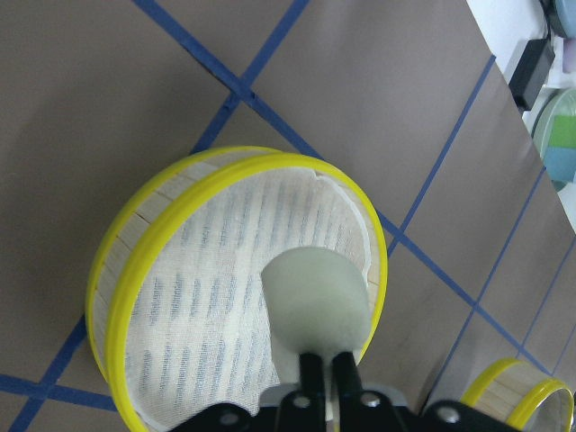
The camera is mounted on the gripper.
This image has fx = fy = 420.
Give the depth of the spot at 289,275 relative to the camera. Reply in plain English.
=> Close to 15.9cm.
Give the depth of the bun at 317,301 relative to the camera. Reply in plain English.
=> Close to 14.8cm.
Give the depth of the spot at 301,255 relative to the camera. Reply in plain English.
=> Close to 16.5cm.
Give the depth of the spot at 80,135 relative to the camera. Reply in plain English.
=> Close to 24.3cm.
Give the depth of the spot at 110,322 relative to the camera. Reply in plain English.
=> Close to 22.0cm.
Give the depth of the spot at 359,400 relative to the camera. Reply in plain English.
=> Close to 11.3cm.
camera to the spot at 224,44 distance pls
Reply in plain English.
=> That's 28.3cm.
